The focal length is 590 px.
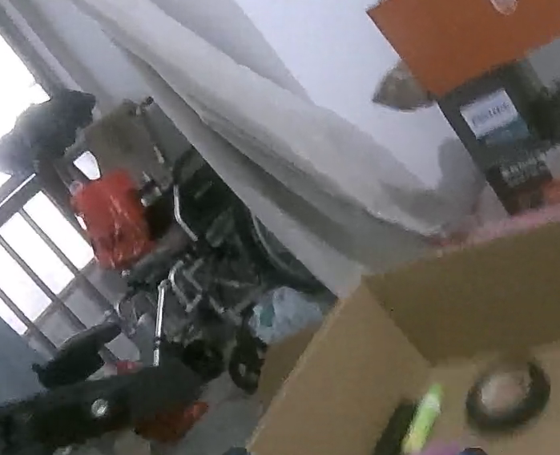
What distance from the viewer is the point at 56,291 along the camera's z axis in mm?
2297

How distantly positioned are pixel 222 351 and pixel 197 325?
11.8 cm

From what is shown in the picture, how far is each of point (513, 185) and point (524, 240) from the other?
773mm

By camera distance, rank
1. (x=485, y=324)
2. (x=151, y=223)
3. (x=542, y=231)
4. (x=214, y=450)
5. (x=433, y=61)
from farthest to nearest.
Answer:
(x=151, y=223), (x=214, y=450), (x=433, y=61), (x=485, y=324), (x=542, y=231)

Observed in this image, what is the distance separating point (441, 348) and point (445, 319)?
0.127 ft

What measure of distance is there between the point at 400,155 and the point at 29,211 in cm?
154.5

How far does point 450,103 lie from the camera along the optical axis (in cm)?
104.4

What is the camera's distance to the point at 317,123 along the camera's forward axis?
1352 mm

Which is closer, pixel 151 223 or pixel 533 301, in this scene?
pixel 533 301

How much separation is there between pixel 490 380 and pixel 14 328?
2.10 metres

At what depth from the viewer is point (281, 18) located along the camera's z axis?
1389 millimetres

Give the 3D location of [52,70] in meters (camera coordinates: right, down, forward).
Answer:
(-1.098, -0.775, 2.680)

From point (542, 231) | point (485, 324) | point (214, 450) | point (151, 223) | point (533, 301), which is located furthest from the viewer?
point (151, 223)

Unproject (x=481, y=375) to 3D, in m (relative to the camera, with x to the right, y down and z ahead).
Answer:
(0.153, 0.111, 0.427)

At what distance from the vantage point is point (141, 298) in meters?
1.95

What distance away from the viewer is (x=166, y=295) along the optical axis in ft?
5.59

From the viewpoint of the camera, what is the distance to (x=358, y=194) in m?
1.36

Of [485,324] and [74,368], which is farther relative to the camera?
[74,368]

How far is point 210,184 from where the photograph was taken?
182.4 cm

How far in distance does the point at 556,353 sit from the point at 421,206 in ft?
3.50

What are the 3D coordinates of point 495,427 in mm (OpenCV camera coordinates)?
(149, 137, 381)

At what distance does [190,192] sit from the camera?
5.912 ft

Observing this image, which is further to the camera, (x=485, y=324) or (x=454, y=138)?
(x=454, y=138)
